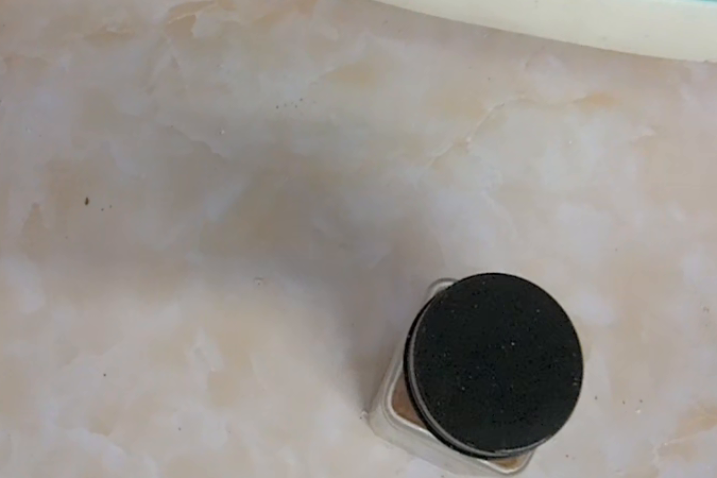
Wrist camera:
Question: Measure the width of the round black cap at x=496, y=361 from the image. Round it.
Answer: It measures about 0.04m.

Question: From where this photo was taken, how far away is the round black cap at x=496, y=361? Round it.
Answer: Roughly 0.17m.

